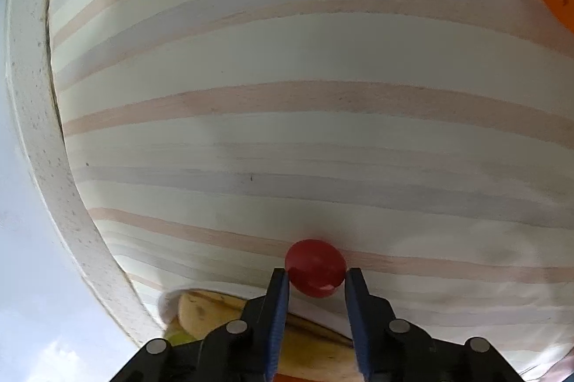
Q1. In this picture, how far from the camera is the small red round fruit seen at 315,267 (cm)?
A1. approx. 12.0 cm

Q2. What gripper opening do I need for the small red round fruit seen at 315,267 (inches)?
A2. approx. 1.2 in

